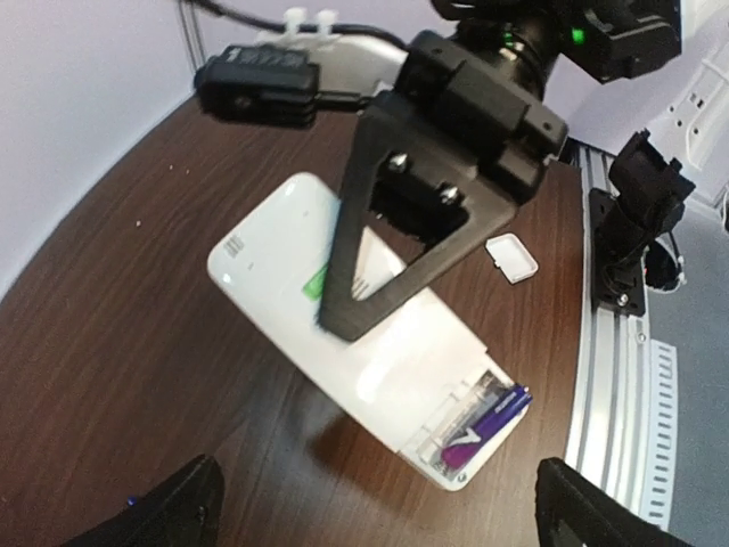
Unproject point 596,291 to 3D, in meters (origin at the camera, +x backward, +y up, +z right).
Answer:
(-0.369, -0.006, 0.241)

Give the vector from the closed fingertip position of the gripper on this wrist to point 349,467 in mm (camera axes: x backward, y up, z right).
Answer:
(-190, -93, -21)

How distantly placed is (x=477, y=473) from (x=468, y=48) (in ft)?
0.970

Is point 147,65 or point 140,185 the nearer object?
point 140,185

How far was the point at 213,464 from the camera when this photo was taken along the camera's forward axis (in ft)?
0.300

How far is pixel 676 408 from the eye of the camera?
298mm

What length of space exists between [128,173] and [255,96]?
1.643 ft

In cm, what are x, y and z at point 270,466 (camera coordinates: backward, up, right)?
(-28.1, -14.8, -8.4)

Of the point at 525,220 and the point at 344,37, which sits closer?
the point at 344,37

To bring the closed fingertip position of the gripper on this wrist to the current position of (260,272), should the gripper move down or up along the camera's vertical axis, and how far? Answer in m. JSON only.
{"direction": "up", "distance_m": 0.057}

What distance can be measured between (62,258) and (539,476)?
1.882ft

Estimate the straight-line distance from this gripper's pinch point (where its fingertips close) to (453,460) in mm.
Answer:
59

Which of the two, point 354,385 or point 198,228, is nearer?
point 354,385

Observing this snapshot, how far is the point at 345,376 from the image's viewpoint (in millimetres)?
135

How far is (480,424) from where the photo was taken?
0.143 m

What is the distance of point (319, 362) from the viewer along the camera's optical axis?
0.134 meters

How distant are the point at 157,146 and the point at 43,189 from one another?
0.669 feet

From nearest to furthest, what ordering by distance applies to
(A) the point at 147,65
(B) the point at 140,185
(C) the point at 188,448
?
(C) the point at 188,448 → (B) the point at 140,185 → (A) the point at 147,65

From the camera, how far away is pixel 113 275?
0.388 metres

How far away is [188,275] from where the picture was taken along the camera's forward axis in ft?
1.270

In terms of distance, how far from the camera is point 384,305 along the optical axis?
0.132m

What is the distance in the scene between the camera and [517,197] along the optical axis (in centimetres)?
12.8

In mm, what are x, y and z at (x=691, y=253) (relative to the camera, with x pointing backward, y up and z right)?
(-415, 45, 452)

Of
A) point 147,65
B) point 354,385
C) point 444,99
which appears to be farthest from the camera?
point 147,65

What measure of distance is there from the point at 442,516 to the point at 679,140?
1.283ft

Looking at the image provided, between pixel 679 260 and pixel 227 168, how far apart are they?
629mm

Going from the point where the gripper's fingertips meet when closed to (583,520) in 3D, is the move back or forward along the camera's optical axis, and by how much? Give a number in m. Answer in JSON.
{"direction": "back", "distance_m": 0.028}
